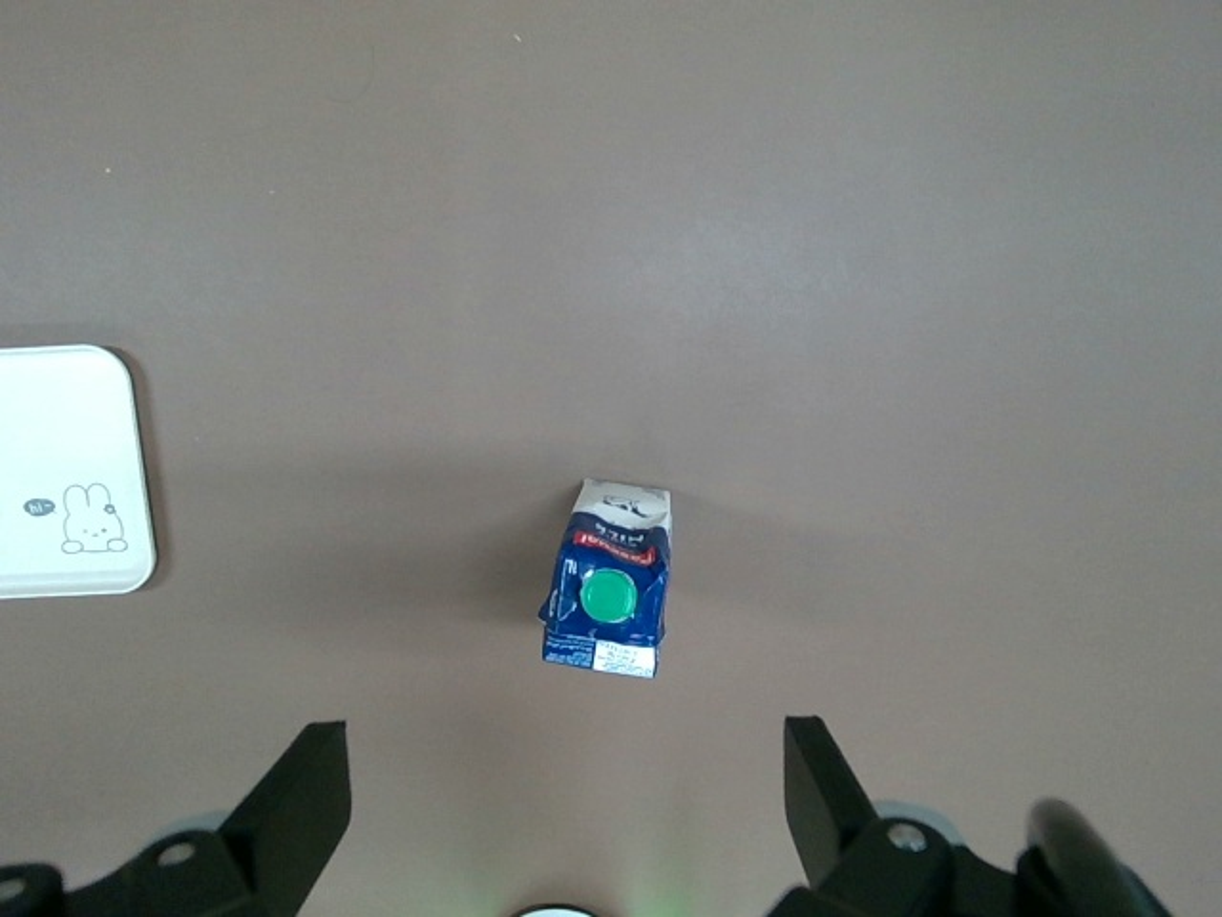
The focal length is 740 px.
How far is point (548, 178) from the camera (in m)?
0.61
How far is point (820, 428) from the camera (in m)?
0.63
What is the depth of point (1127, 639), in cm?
65.6
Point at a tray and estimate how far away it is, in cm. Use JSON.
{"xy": [67, 469], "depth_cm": 64.8}
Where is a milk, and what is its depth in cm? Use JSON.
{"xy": [611, 602], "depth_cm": 44.5}
